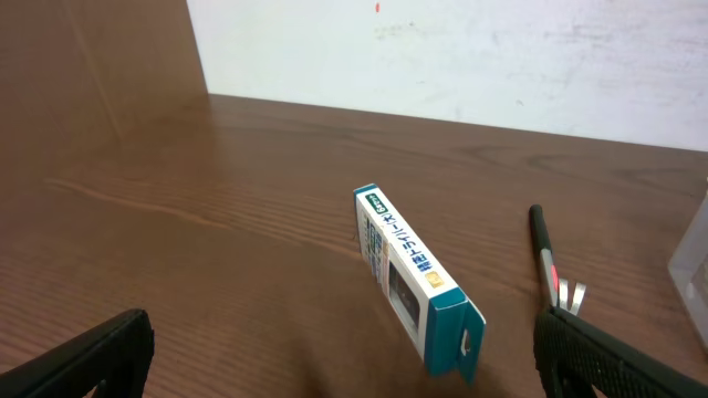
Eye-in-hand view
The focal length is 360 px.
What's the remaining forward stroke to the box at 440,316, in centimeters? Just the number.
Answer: 8.6
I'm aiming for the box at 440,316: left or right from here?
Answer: right
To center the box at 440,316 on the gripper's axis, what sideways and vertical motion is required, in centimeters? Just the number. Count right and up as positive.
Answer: [5.0, -8.0]
